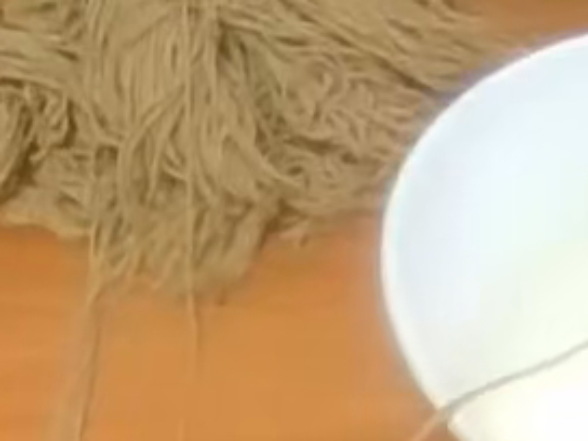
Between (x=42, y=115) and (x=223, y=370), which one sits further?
(x=42, y=115)

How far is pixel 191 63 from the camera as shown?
45.4 cm

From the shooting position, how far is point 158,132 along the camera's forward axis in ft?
1.493

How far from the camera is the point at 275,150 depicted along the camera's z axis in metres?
0.483

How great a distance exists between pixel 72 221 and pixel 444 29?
157 mm

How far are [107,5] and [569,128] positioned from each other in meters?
0.206

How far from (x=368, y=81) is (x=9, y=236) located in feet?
0.483

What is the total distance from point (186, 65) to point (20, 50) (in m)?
0.072

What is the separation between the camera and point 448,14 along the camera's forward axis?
50.1 cm

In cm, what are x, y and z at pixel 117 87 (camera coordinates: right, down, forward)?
(-6.4, -4.8, 47.0)

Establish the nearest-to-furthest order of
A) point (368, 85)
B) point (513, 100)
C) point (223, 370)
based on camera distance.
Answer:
point (513, 100) < point (223, 370) < point (368, 85)

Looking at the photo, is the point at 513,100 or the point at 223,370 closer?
the point at 513,100

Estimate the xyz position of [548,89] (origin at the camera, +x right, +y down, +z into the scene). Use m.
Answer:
(0.065, -0.033, 0.330)

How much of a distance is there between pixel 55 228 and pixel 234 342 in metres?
0.090

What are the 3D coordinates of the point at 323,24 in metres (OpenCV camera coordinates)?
(0.011, -0.073, 0.479)

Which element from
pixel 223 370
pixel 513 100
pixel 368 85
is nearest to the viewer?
pixel 513 100

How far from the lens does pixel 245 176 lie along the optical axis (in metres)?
0.453

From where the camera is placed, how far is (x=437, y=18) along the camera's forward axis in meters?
0.491

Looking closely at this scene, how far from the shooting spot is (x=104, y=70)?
1.557 ft

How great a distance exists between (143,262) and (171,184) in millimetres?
30

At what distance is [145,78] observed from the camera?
0.462 metres

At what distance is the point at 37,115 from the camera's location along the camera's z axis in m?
0.491
